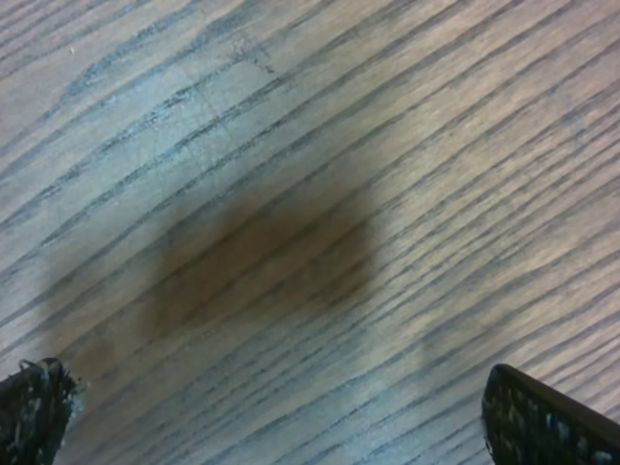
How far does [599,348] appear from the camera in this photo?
15.2cm

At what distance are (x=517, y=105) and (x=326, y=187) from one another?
0.227 ft

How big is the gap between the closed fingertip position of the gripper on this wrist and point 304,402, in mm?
45

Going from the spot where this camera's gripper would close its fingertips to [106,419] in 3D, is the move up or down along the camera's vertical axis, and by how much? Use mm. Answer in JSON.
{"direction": "down", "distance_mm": 23}

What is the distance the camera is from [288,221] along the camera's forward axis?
129 mm

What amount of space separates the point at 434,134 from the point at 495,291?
56mm

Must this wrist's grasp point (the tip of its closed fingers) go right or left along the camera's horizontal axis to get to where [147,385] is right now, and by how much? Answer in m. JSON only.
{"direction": "left", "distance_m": 0.043}

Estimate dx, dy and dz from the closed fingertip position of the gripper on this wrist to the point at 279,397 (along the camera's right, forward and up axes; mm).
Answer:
(-3, 38, -18)

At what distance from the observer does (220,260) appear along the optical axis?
12.7cm

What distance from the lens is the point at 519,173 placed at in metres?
0.142

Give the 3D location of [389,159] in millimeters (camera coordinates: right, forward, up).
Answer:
(25, 134, 23)

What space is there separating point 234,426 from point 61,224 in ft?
0.267

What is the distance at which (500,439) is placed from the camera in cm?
9.1

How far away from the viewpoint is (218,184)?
0.410 ft

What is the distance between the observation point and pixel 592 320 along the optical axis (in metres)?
0.151

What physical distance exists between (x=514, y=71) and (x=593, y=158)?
0.041 m

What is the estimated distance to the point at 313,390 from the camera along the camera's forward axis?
13.5cm

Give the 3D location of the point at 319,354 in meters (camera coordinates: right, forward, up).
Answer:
(0.003, 0.134, -0.039)

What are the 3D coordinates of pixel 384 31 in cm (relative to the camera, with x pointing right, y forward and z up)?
(2.3, 13.1, 6.2)

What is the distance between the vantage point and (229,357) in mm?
129

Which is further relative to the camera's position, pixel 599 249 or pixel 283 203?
pixel 599 249

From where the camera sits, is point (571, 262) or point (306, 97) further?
point (571, 262)

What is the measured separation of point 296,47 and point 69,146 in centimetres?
7.3

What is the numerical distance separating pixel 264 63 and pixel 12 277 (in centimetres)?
9.7
